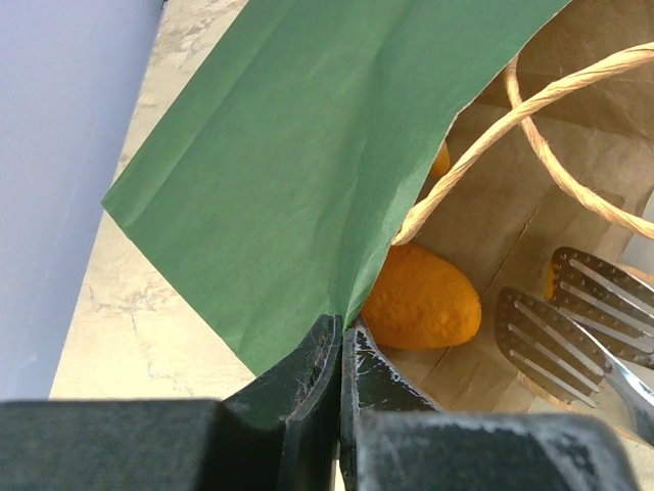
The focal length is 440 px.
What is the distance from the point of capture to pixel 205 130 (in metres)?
0.255

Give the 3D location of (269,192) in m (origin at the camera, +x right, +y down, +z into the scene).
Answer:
(-0.026, -0.024, 0.205)

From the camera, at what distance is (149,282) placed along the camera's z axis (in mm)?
417

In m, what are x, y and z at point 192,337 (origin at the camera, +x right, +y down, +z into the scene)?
(-0.112, 0.077, 0.379)

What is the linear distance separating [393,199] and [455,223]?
0.136 metres

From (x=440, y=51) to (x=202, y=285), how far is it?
14.3 centimetres

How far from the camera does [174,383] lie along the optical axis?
37.3 centimetres

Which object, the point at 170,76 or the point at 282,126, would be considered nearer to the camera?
the point at 282,126

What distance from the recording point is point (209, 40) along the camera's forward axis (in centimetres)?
49.1

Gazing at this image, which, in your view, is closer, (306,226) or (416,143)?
(416,143)

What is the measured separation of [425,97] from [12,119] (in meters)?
0.432

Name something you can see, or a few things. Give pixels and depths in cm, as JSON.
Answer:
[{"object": "tong heads", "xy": [559, 326], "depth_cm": 20.5}]

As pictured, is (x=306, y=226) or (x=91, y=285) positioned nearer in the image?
(x=306, y=226)

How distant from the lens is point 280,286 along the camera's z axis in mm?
180

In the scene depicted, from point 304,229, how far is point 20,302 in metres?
0.386

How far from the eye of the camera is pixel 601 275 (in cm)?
20.8

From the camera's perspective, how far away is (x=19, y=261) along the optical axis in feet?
1.440

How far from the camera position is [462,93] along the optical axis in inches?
5.55
